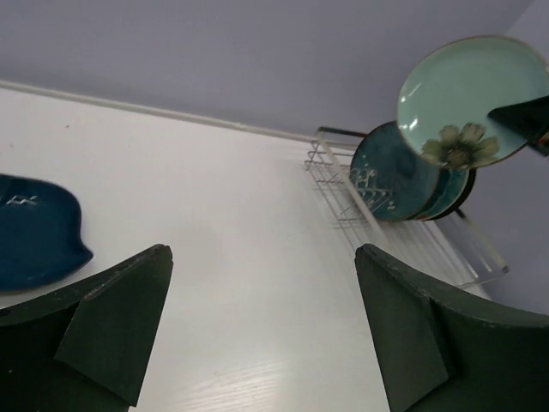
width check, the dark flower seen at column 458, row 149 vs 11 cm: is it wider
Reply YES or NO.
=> NO
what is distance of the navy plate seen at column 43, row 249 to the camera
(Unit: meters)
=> 0.396 m
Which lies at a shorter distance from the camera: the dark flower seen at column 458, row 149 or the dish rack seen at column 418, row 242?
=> the dark flower
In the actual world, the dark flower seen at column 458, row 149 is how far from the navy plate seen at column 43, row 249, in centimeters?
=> 57.2 cm
